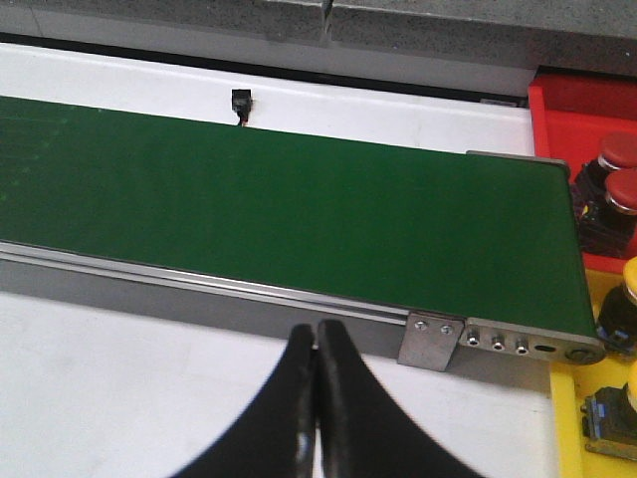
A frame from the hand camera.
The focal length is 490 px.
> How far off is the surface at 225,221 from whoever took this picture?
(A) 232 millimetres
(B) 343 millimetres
(B)
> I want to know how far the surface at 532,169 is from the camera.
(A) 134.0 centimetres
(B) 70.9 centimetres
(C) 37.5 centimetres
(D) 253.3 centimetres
(C)
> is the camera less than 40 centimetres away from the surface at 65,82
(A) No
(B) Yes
(A)
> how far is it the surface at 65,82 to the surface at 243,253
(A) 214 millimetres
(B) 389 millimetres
(B)
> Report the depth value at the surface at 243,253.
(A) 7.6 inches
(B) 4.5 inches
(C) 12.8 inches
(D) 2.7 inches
(C)
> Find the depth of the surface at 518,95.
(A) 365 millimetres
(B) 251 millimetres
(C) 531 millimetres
(C)
